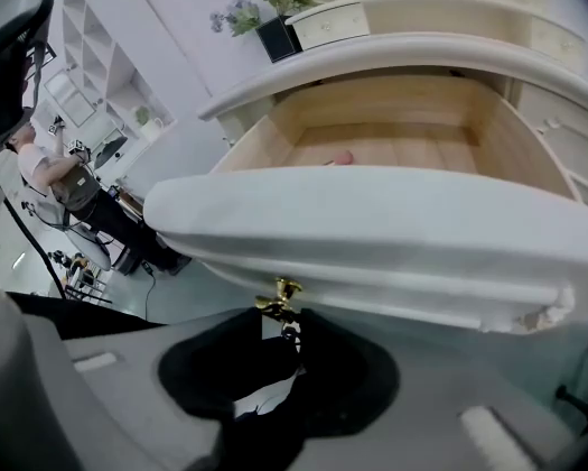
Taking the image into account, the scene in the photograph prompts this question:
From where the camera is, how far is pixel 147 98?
69.0 centimetres

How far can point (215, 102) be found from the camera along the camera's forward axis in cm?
24.2

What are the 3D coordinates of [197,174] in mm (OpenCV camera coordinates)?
(-514, -324, 793)

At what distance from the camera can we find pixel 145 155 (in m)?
0.54

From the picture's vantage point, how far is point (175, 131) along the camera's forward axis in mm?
625

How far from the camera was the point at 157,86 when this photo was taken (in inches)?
18.61

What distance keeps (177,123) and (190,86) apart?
0.23 metres

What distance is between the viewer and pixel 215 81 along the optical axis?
622 millimetres

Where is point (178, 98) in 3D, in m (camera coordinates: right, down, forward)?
(-0.559, -0.670, 0.576)

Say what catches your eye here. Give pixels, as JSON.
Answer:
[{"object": "small gold handle", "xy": [281, 301]}]

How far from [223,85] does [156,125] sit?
0.43 metres

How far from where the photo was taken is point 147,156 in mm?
553

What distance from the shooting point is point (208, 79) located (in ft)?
2.01
